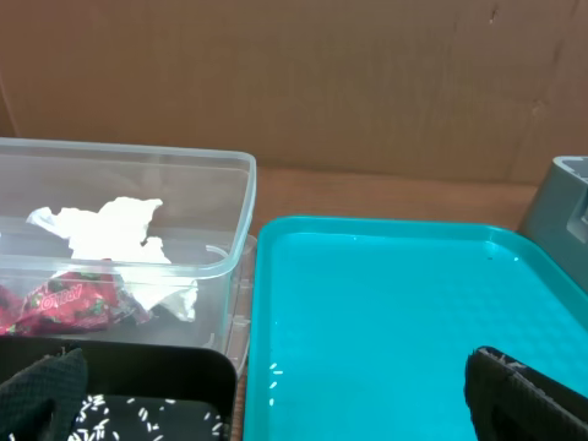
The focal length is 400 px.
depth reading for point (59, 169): 14.8 inches
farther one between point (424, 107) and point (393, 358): point (424, 107)
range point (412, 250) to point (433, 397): 7.3 inches
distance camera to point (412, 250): 17.3 inches
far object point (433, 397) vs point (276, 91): point (276, 91)
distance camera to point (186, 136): 24.2 inches
